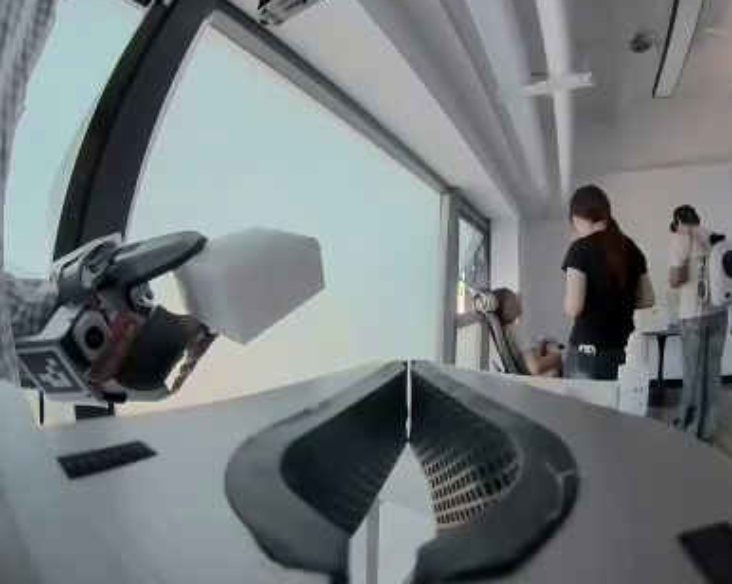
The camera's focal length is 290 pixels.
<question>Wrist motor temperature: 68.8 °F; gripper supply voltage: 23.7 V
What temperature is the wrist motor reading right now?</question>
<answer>68.8 °F</answer>
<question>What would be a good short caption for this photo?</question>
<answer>Robot gripper holding a pale block by a window</answer>
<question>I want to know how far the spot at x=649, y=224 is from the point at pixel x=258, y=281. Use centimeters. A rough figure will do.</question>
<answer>The segment joining the spot at x=649, y=224 and the point at pixel x=258, y=281 has a length of 373 cm.</answer>
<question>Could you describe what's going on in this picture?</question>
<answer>A robotic gripper on the left holds a pale, block-shaped object above a light-coloured table, in front of a large bright window. The dark jaws of another gripper reach in from the bottom of the view. In the background, people are standing and sitting in a white room with pipes along the ceiling.</answer>
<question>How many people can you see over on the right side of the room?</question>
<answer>Three</answer>
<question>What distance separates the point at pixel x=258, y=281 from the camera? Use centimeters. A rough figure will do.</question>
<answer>Looking through the camera, the point at pixel x=258, y=281 is about 22 cm away.</answer>
